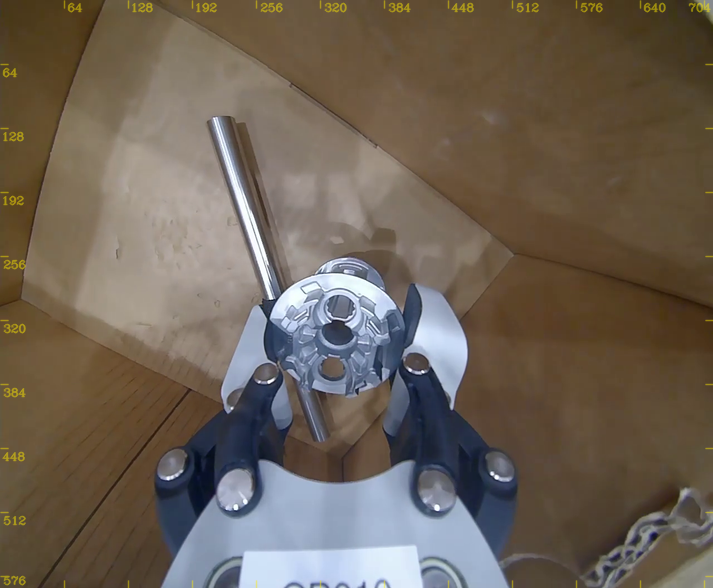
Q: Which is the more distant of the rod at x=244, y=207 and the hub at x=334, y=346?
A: The rod
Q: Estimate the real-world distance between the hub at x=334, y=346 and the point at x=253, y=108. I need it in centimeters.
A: 14.0cm
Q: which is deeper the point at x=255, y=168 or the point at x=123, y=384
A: The point at x=123, y=384
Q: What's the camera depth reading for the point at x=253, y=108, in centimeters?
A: 14.6cm
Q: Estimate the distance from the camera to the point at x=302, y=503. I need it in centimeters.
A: 5.6cm
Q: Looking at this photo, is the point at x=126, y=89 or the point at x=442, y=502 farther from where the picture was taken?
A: The point at x=126, y=89
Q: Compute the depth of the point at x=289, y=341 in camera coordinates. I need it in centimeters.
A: 10.3cm
